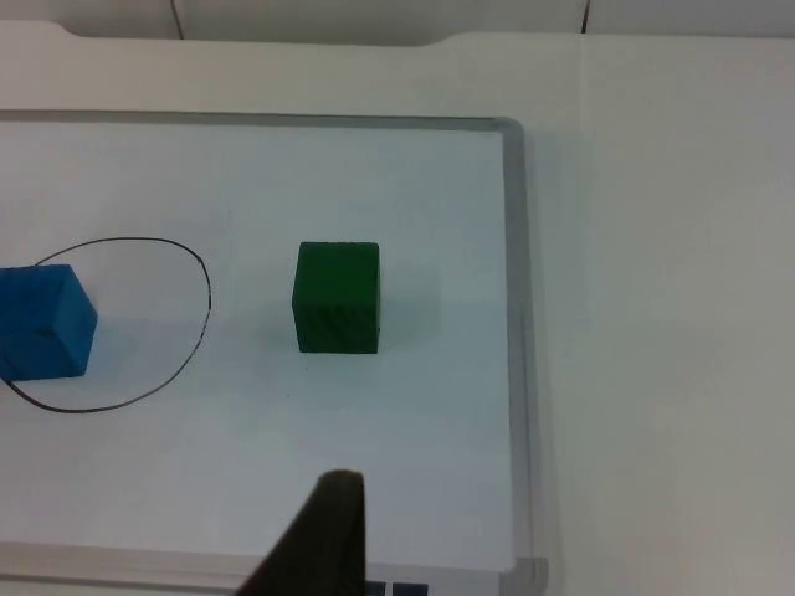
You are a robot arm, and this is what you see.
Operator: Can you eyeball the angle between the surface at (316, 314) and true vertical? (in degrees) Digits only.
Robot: 3
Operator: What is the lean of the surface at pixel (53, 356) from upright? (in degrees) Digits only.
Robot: 1
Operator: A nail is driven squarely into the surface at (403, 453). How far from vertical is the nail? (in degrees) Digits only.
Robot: 0
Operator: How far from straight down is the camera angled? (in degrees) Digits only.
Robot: 42
